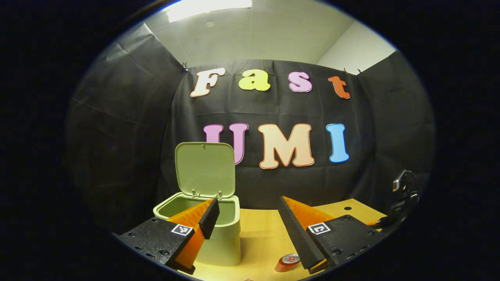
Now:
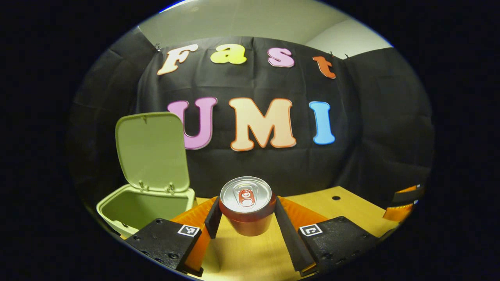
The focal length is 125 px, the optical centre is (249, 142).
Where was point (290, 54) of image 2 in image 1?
[307, 78]
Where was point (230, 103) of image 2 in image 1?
[259, 128]
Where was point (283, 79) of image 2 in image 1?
[302, 104]
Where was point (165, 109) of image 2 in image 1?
[202, 131]
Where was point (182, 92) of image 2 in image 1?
[216, 116]
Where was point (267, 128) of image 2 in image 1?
[290, 150]
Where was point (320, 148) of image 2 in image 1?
[336, 165]
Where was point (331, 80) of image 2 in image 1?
[346, 100]
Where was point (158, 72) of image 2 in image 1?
[190, 94]
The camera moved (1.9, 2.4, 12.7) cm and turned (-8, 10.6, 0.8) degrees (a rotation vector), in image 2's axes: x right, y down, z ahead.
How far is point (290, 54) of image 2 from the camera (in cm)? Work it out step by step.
Same point in image 1: (307, 78)
Lens distortion: too large to triangulate
Depth ≈ 61.0 cm
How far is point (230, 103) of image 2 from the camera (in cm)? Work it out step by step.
Same point in image 1: (259, 128)
Lens distortion: too large to triangulate
Depth ≈ 60.1 cm
